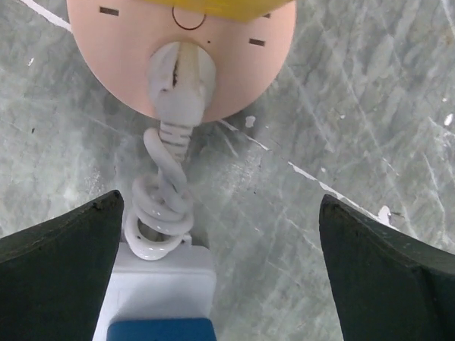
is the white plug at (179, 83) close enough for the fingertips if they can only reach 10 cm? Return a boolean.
True
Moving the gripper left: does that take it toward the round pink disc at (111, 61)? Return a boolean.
True
